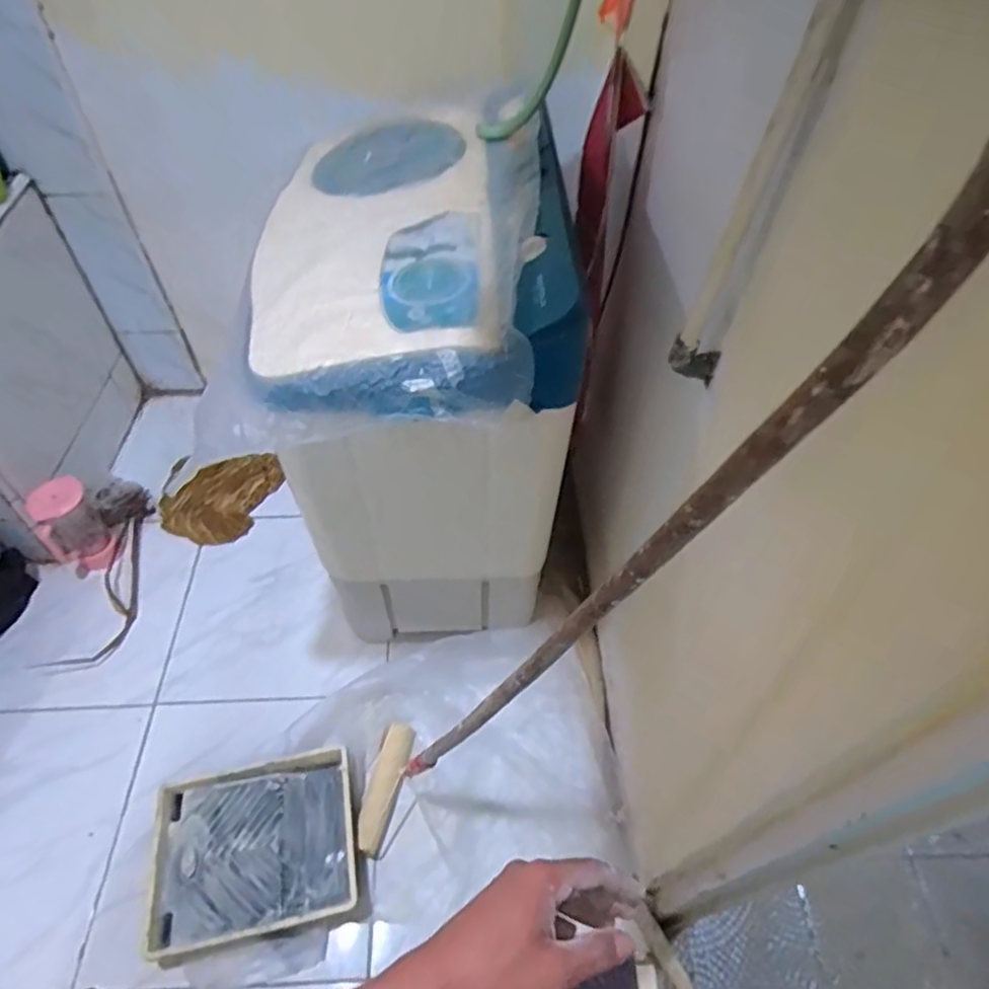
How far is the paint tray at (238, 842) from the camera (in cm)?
118.6
